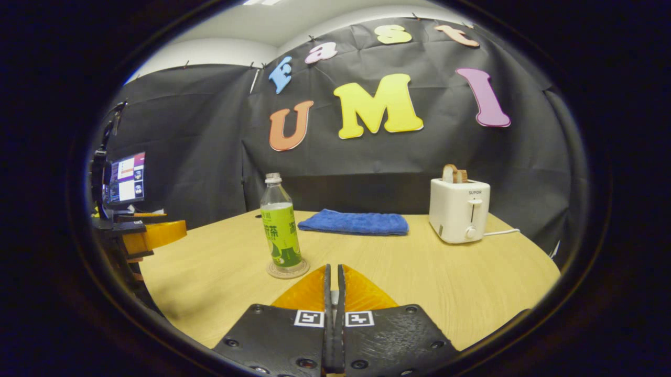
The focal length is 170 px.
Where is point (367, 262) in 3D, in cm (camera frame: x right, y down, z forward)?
(7.4, 14.1, 34.7)

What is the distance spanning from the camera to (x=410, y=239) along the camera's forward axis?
17.00 inches

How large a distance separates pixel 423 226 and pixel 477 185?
0.817 feet

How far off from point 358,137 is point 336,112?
199mm

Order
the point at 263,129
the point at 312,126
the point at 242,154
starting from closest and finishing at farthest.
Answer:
the point at 312,126
the point at 263,129
the point at 242,154

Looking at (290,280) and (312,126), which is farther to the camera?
(312,126)

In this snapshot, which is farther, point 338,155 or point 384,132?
point 338,155

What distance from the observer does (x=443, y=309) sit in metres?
0.164

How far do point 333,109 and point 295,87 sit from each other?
41.1cm

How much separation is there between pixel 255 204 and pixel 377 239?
3.305 ft

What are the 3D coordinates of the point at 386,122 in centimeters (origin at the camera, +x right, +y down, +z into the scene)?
(21.8, -38.1, 60.5)

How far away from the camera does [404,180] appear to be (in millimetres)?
637

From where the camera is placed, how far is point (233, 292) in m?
0.237

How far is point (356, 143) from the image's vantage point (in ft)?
2.310

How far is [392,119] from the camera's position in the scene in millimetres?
587

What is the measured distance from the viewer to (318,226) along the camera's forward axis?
577mm

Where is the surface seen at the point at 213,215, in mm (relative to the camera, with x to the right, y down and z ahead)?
(-888, 91, 1048)

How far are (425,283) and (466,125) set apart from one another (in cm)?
61.1

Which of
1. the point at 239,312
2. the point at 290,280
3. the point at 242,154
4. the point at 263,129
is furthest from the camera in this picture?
the point at 242,154

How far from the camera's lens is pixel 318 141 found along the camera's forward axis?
31.64 inches

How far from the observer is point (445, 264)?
280mm

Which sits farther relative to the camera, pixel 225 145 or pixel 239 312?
pixel 225 145

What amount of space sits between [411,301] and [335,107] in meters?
0.879
